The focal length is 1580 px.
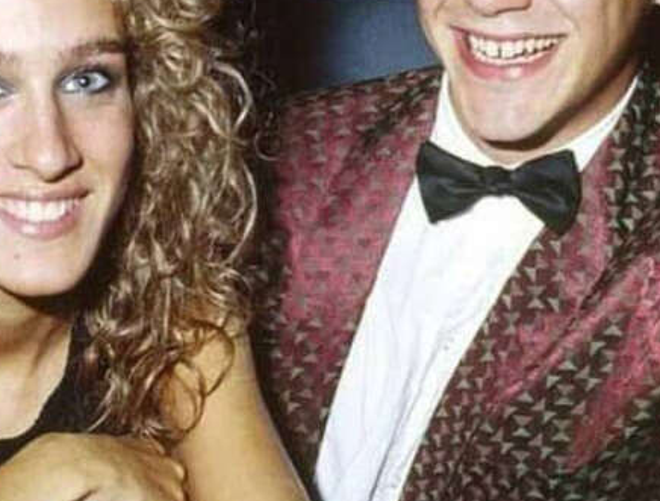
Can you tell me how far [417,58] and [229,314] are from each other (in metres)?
0.76

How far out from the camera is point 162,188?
1.84m

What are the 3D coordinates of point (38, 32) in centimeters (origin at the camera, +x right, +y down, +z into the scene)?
(-29, -22, 156)

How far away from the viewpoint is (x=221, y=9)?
1.80m

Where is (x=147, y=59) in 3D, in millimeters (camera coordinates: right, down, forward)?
(-203, -211, 1743)

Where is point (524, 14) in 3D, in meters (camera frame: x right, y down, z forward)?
(0.22, -0.27, 1.78)

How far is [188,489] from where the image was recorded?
1765 millimetres

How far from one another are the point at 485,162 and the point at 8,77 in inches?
26.0

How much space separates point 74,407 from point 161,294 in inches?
6.3

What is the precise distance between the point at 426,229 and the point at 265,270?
21 centimetres

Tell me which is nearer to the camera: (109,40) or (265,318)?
(109,40)

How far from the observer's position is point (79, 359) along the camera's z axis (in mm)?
1821

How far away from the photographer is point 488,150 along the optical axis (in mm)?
1939

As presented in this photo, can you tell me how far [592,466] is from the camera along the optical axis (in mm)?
1790

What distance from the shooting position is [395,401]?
199cm

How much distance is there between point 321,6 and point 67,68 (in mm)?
921

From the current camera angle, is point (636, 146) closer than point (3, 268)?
No

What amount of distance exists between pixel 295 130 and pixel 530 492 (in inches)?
21.9

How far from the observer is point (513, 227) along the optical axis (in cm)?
195

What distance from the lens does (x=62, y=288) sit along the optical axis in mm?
1612
